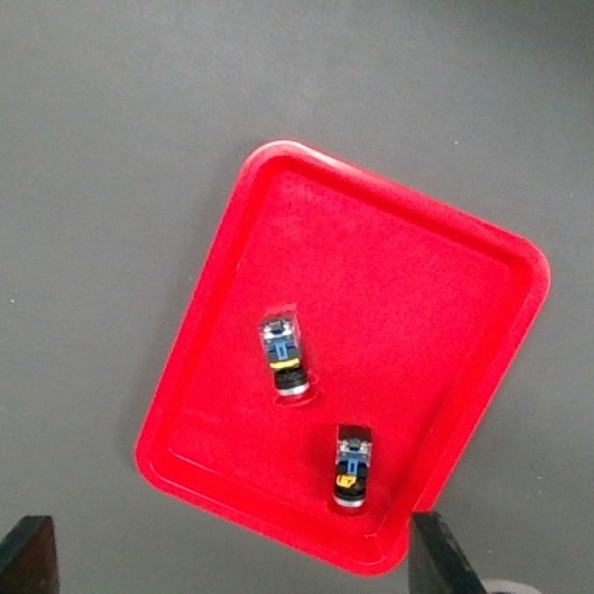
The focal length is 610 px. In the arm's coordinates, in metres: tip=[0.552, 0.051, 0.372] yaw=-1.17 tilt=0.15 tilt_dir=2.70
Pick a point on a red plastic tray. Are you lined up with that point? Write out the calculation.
Red plastic tray: at (415, 295)
Where the gripper would land: (310, 314)
Error right in the image: about 0.091 m
Error up in the image: about 0.017 m
Image right, in the arm's axes = (cos(yaw), sin(yaw)) = (cos(-1.17), sin(-1.17)) = (0.390, -0.921)
Image up, in the arm's axes = (-sin(yaw), cos(yaw)) = (0.921, 0.390)
Move = error right * image right + error up * image up = 0.091 * (0.390, -0.921) + 0.017 * (0.921, 0.390) = (0.051, -0.077) m
Goal = tip + move = (0.552, 0.051) + (0.051, -0.077) = (0.603, -0.026) m
Length of the move = sqrt(0.051^2 + (-0.077)^2) = 0.092 m
Lined up (within 0.02 m)? 0.092 >= 0.02, so no
